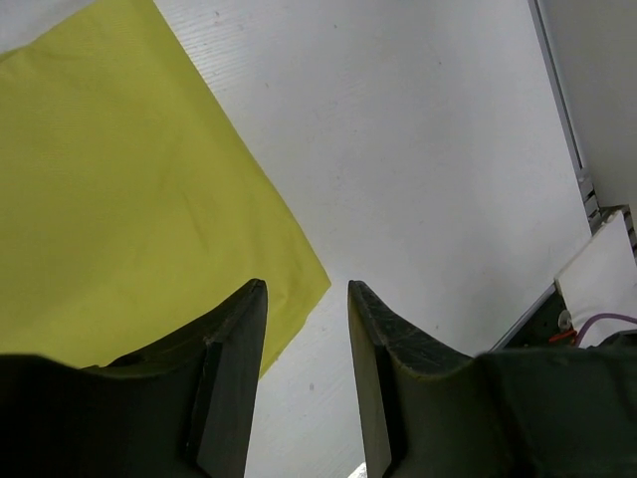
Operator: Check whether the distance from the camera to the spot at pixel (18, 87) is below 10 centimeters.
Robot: no
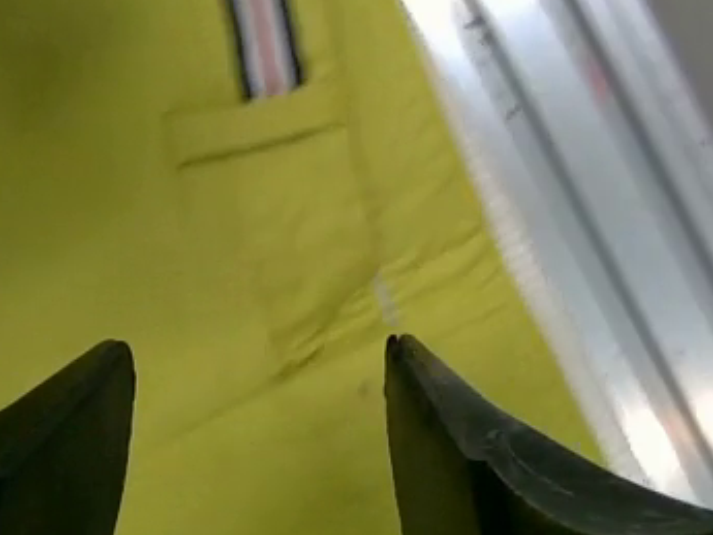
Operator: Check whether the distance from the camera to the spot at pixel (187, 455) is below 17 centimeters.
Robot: no
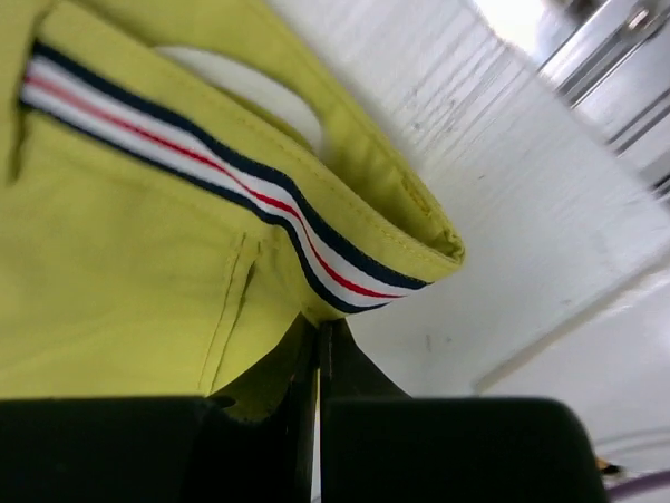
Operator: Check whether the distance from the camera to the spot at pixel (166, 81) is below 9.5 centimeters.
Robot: no
